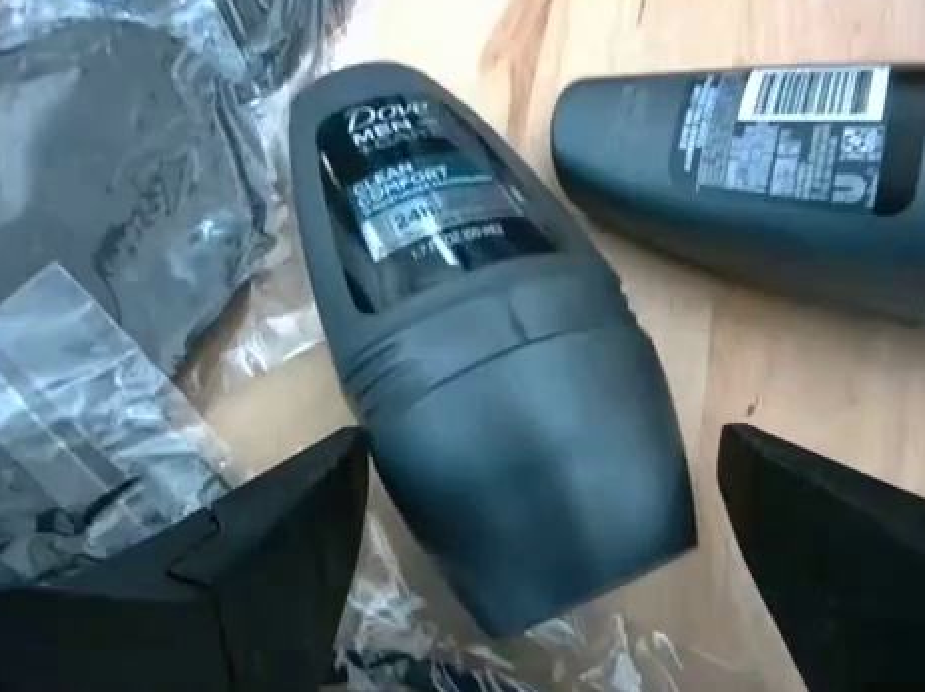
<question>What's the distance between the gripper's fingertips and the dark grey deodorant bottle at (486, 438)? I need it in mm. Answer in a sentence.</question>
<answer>The dark grey deodorant bottle at (486, 438) sits 24 millimetres from the gripper's fingertips.</answer>
